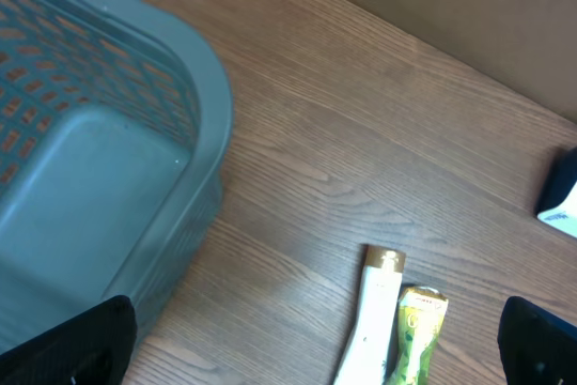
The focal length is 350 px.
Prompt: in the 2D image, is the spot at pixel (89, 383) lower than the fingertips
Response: Yep.

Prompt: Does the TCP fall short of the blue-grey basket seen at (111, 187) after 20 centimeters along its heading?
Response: Yep.

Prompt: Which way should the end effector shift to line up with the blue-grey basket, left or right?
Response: Left.

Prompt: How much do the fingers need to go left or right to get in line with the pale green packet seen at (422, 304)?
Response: Right: 13.4 centimeters.

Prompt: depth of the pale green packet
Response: 41.9 centimeters.

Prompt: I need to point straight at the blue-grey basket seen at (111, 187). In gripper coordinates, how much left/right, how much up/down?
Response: Left: 25.6 centimeters and down: 11.5 centimeters.

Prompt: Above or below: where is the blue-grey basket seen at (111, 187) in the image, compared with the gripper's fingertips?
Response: Above.

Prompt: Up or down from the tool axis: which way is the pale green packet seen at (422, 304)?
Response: Down.

